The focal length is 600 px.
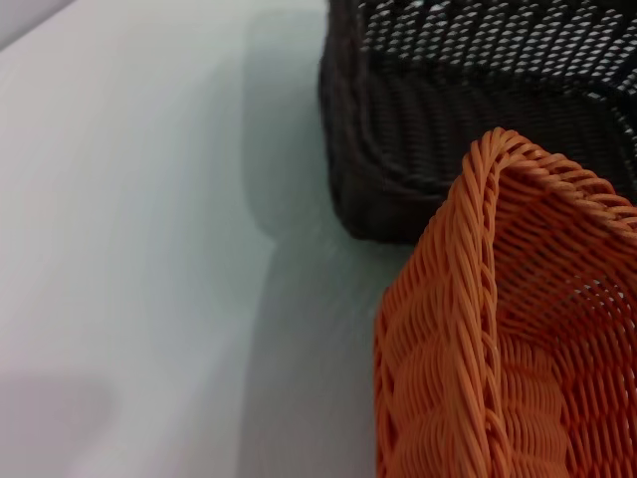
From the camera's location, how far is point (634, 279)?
0.294m

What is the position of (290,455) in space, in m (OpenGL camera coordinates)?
(-0.011, -0.104, -0.296)

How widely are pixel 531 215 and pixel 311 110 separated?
0.185 meters

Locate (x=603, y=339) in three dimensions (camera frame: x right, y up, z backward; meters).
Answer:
(0.151, -0.051, -0.318)

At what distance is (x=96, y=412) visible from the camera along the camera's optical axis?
0.938ft

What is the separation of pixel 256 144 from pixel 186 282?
110 mm

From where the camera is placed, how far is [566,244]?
11.68 inches

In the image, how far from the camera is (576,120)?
0.475m

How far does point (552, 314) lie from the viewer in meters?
0.328

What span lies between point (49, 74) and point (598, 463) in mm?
381

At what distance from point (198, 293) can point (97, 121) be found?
0.425 feet

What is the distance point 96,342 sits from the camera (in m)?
0.303

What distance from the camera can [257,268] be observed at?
1.131ft

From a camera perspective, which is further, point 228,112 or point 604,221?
point 228,112

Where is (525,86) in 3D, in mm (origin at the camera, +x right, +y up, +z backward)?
(167, 122, -481)

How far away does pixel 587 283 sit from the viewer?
0.309 meters

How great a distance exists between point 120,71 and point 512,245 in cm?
26.6

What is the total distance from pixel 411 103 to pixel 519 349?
0.642 feet

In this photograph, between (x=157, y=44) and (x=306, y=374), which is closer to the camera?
(x=306, y=374)

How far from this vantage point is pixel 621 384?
31.0 cm
